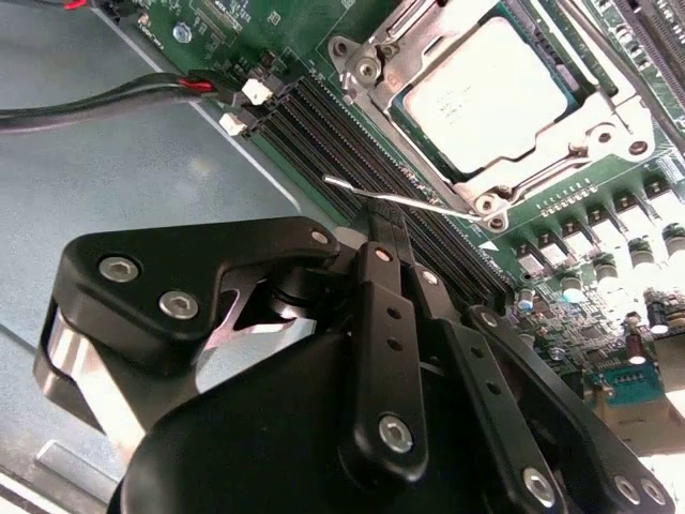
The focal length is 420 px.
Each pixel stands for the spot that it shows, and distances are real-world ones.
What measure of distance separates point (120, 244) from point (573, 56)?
135mm

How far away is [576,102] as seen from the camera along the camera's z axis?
134 mm

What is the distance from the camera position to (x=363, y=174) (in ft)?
0.60

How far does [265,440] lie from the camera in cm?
6.2

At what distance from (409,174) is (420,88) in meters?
0.04

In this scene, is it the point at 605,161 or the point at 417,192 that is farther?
the point at 417,192

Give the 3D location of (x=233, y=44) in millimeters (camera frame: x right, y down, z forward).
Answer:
(-43, -85, 169)

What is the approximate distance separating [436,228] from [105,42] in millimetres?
158

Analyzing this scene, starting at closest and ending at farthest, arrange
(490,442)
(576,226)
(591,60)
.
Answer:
1. (490,442)
2. (591,60)
3. (576,226)

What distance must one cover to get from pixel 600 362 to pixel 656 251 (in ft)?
0.23

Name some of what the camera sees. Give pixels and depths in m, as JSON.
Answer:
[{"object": "thin silver lever", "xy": [401, 199], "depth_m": 0.183}, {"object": "cpu cover", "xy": [599, 119], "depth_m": 0.134}]

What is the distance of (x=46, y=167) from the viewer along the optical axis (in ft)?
0.45

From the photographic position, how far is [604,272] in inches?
6.65

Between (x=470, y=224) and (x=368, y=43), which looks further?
(x=470, y=224)

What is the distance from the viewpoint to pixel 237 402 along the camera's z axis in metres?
0.07

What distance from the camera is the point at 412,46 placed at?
0.458 feet

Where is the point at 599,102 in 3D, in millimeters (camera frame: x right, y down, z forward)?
(80, -47, 130)

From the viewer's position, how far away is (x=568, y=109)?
13.7 cm
